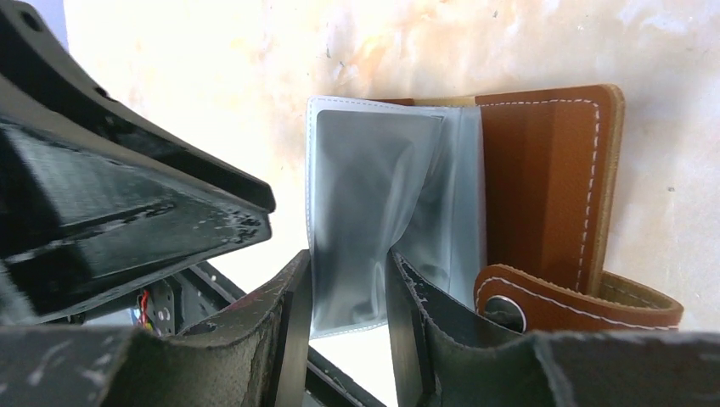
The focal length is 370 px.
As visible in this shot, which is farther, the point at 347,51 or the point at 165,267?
the point at 347,51

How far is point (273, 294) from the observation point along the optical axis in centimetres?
9.5

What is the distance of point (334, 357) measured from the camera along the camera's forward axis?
22.5cm

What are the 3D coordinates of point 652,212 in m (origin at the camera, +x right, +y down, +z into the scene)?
(0.090, 0.002, 0.111)

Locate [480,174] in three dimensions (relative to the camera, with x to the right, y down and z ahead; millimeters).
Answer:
(44, -12, 136)

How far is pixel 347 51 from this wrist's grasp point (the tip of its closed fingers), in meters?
0.10

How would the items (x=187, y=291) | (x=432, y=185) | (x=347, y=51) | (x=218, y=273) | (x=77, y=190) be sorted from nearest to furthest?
(x=77, y=190) → (x=432, y=185) → (x=347, y=51) → (x=218, y=273) → (x=187, y=291)

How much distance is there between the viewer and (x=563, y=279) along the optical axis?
120 millimetres

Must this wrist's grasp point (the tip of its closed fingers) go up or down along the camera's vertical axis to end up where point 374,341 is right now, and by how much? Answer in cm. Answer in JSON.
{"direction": "down", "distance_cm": 5.3}

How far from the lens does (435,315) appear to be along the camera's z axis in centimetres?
8.3

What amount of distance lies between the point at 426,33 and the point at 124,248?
0.14 metres

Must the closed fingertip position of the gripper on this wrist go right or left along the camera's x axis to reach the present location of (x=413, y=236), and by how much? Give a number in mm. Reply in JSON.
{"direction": "right", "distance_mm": 26}

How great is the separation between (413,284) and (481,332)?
3.5cm

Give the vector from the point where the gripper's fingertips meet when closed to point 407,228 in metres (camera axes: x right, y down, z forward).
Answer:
(0.023, -0.011, 0.001)

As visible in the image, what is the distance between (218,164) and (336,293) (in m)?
0.07

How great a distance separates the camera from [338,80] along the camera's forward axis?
0.19 m

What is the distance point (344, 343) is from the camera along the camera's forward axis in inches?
8.52

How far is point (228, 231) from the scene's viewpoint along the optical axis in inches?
5.29

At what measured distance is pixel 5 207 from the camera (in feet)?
0.37

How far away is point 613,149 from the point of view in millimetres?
109

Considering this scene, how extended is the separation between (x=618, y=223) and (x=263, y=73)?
0.660 feet

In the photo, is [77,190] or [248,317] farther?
[77,190]

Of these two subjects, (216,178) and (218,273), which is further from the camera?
(218,273)

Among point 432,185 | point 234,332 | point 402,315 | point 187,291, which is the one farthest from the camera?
point 187,291

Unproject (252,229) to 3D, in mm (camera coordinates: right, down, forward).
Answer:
(-40, 9, 136)

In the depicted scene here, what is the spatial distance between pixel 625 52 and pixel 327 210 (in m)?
0.11
